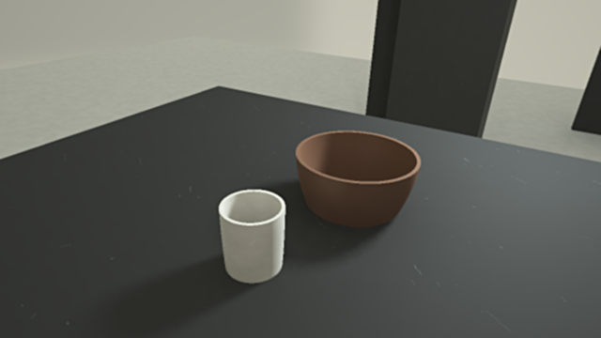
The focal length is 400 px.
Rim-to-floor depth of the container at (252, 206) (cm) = 5.6
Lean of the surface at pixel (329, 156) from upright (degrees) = 13
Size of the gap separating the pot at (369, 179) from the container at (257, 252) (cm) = 6.1
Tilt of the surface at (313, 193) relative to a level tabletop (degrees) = 77
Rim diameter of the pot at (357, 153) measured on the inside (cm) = 13.2
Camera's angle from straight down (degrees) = 63
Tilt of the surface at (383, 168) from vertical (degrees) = 15
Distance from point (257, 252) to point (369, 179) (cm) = 22.5
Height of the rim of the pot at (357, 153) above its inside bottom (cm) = 5.5
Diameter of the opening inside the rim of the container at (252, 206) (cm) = 5.1
